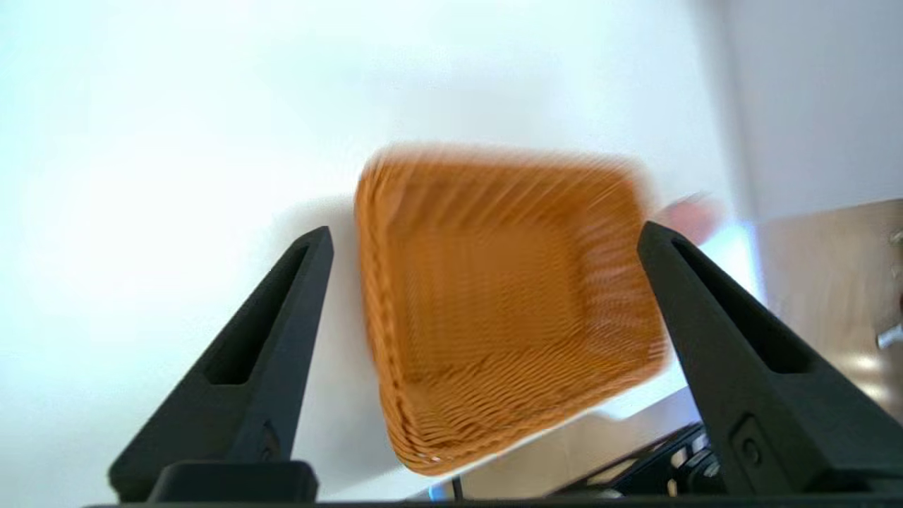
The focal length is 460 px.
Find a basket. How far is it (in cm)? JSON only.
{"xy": [508, 296], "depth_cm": 42.1}
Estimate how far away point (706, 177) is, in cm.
70.9
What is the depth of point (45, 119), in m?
0.254
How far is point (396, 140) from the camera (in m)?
0.386
